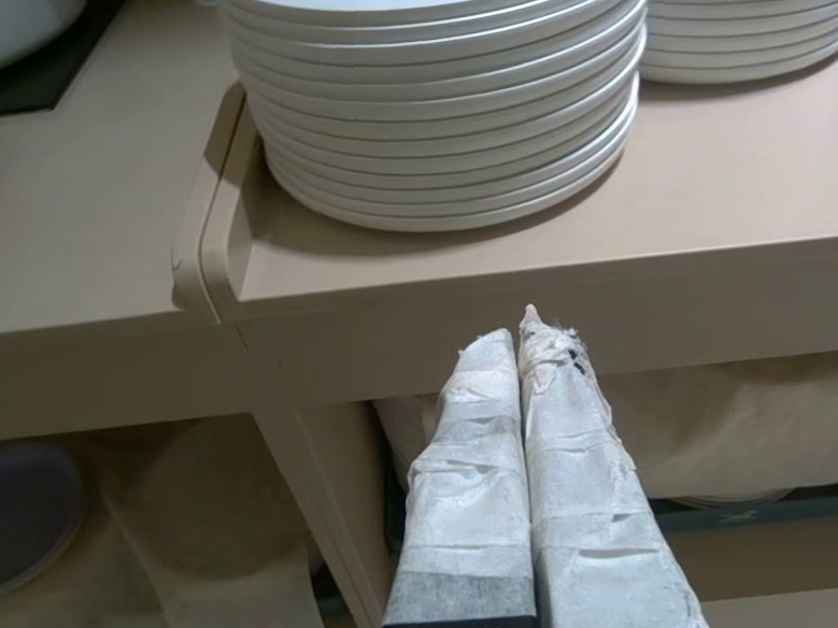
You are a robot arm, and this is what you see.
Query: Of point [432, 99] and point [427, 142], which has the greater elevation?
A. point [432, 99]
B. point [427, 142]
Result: A. point [432, 99]
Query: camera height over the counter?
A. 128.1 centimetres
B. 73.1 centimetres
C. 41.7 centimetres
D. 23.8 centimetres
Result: D. 23.8 centimetres
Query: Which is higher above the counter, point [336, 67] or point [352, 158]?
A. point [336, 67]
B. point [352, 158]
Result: A. point [336, 67]
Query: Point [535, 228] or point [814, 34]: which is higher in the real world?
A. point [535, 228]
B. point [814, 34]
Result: B. point [814, 34]
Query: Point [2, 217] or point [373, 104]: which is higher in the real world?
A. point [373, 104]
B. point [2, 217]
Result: A. point [373, 104]
